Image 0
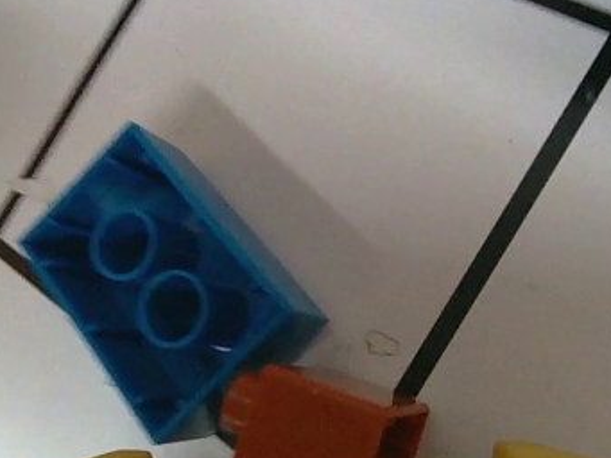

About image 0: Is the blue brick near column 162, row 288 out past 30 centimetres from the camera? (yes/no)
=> No
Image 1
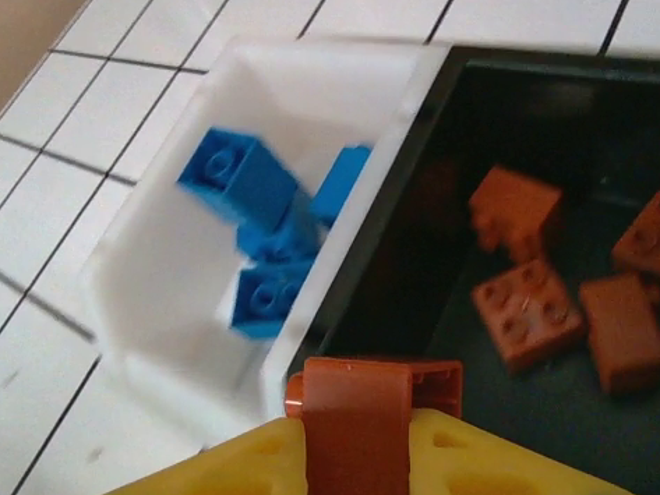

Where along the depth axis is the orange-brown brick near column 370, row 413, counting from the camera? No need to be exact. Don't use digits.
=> Eight centimetres
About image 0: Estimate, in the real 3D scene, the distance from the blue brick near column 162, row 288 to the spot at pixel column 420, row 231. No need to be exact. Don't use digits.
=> Five centimetres
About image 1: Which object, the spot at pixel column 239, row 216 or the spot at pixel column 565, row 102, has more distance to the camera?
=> The spot at pixel column 239, row 216
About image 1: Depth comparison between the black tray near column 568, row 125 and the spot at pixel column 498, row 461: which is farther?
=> The black tray near column 568, row 125
